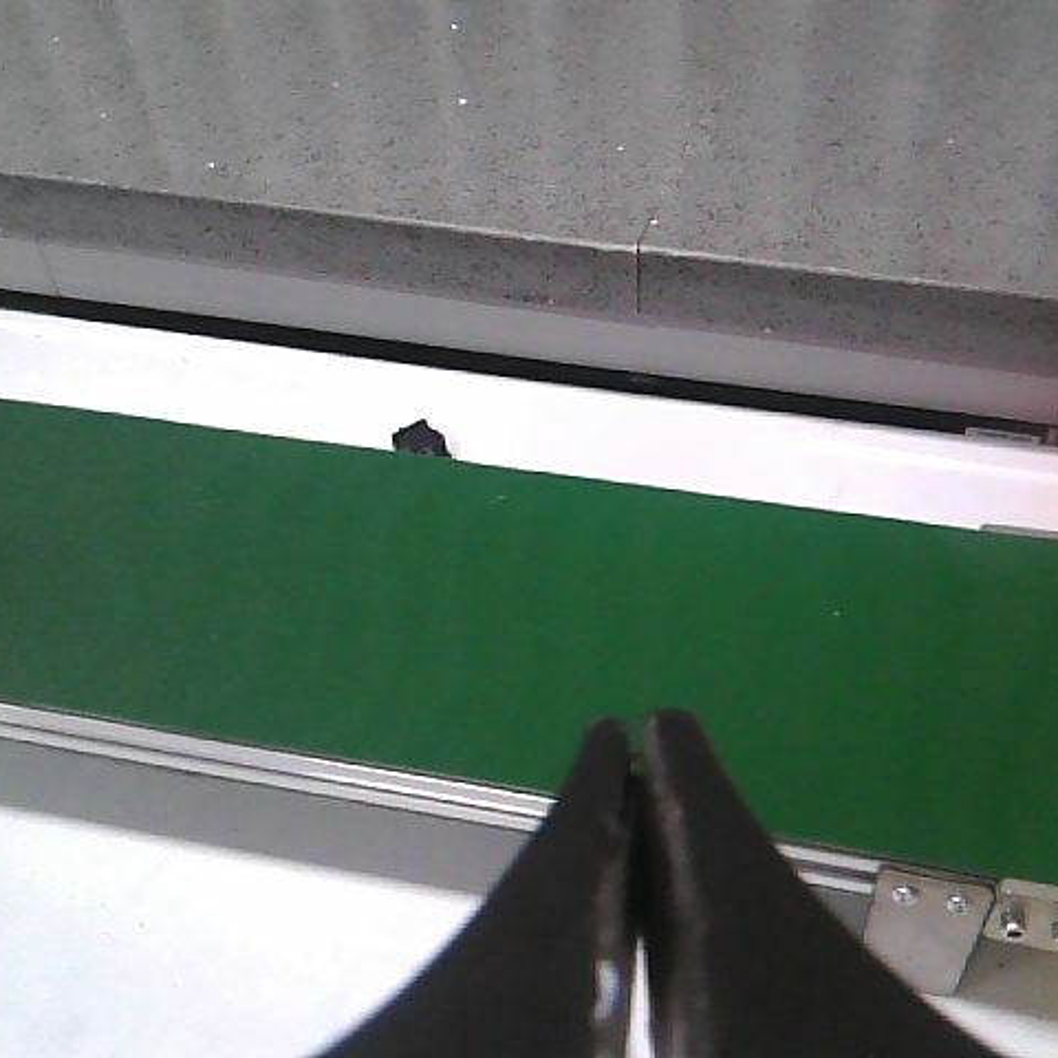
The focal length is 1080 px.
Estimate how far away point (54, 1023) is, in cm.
35.0
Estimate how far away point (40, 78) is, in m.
0.674
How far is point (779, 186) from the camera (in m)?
0.566
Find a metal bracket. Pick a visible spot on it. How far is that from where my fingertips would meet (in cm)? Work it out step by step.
Where the fingertips would meet: pixel (664, 801), depth ≈ 11.7 cm
Metal bracket: pixel (924, 913), depth ≈ 32.3 cm
Ahead = object depth - fingertip depth = 32.3 - 11.7 = 20.6 cm
Right of the fingertips ≈ 8.2 cm
Down from the fingertips ≈ 8.9 cm
Straight-line distance = √(ahead² + right² + down²) = √(20.6² + 8.2² + 8.9²) = 23.9 cm
